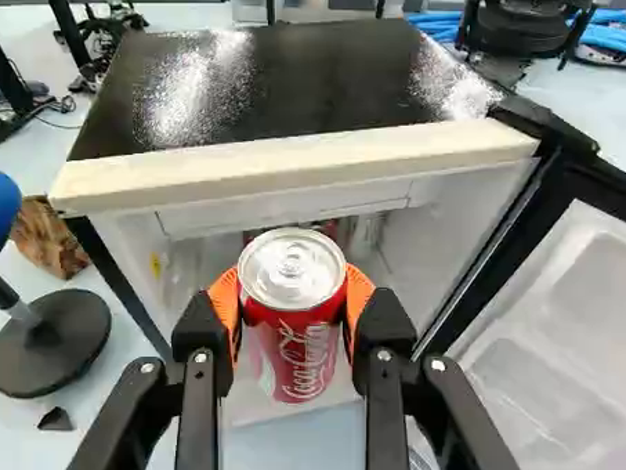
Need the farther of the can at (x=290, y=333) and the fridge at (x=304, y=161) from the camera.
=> It's the fridge.
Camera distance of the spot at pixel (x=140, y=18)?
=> 1.869 m.
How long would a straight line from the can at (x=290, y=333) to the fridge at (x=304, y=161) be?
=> approx 0.162 m
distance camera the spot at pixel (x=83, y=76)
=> Roughly 1.925 m from the viewpoint.
